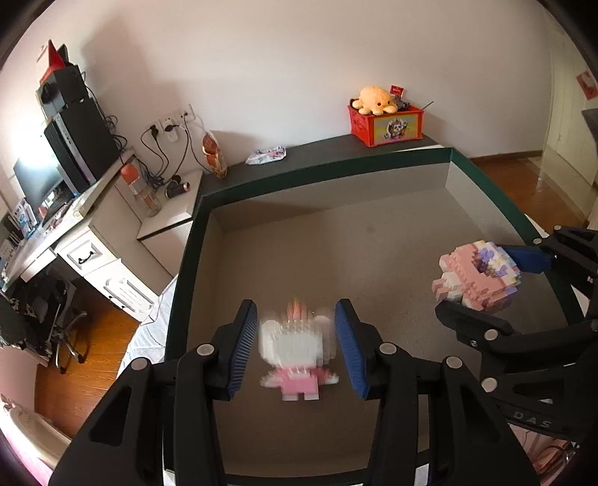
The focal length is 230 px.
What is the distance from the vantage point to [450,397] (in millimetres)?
47

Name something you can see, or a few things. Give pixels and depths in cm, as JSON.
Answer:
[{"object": "yellow plush octopus", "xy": [375, 100], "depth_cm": 80.4}, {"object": "dark low shelf", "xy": [329, 150], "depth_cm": 99.2}]

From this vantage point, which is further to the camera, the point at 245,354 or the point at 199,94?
the point at 199,94

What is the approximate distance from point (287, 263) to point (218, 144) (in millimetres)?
1002

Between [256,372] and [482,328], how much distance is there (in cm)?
14.4

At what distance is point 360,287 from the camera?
176 millimetres

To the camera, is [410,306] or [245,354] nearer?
[245,354]

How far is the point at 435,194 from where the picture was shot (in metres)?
0.23

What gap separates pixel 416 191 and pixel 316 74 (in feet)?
3.14

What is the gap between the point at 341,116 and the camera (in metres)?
1.02

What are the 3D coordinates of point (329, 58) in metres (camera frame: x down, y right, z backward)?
(-0.866, 0.162, -0.793)

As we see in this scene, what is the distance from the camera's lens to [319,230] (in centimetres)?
22.6

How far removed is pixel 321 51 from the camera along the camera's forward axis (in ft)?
2.51

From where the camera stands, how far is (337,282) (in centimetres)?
18.4

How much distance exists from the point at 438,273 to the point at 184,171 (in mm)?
1201

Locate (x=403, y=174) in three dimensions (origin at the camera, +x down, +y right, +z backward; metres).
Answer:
(-0.076, 0.116, -0.217)

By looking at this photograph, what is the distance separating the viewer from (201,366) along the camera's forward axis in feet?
0.22

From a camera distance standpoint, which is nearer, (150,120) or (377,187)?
(377,187)
